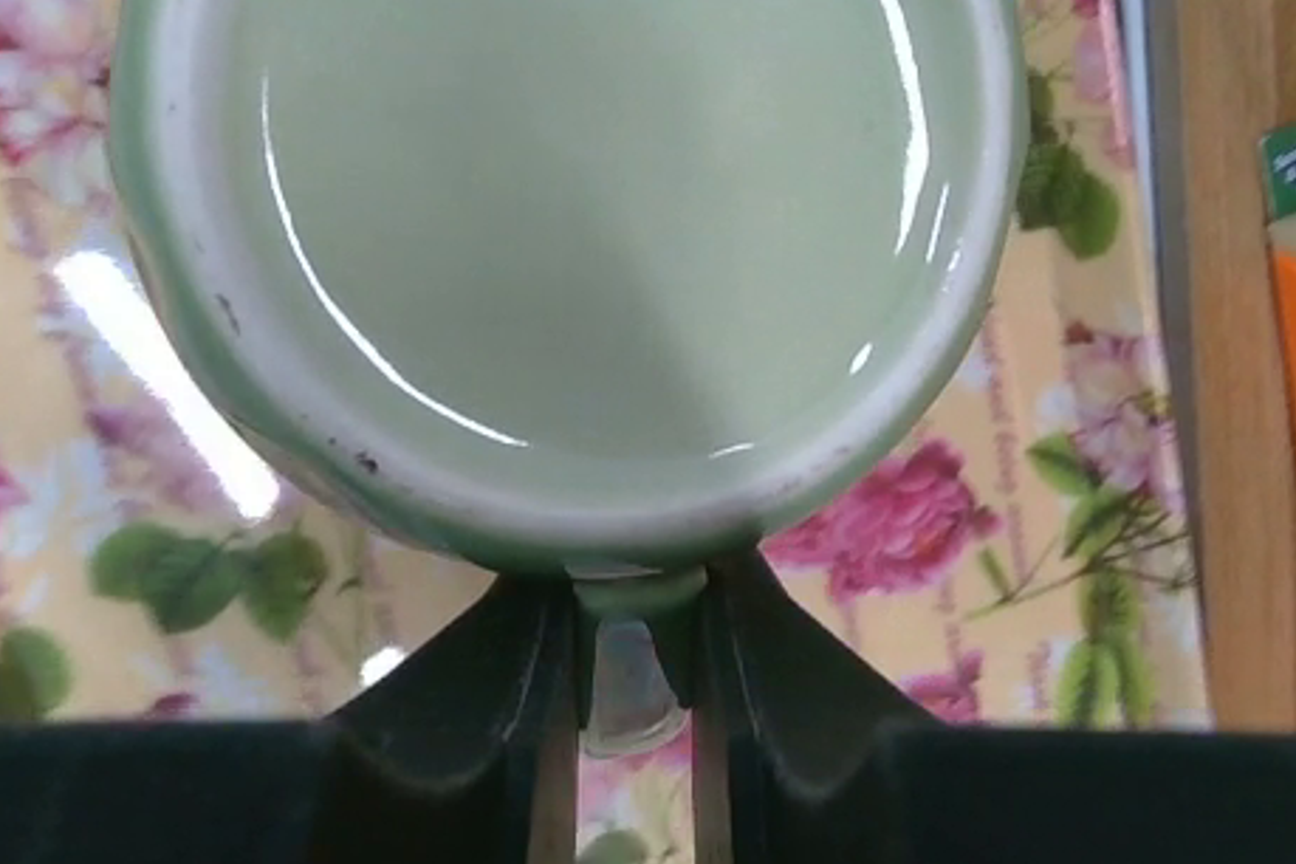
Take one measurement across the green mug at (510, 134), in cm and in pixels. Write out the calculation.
Physical size ≈ 7.6 cm
Edges: (111, 134), (1026, 134)
Size in pixels = 1026 - 111 = 915 px
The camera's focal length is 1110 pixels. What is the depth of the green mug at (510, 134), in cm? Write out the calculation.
Depth = focal length * physical size / size in pixels = 1110 * 7.6 / 915 = 9.2 cm
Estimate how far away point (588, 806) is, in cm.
20.5
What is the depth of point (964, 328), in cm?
10.1
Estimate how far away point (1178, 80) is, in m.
0.195
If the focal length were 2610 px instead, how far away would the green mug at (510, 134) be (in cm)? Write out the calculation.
Depth = focal length * physical size / size in pixels = 2610 * 7.6 / 915 = 21.7 cm
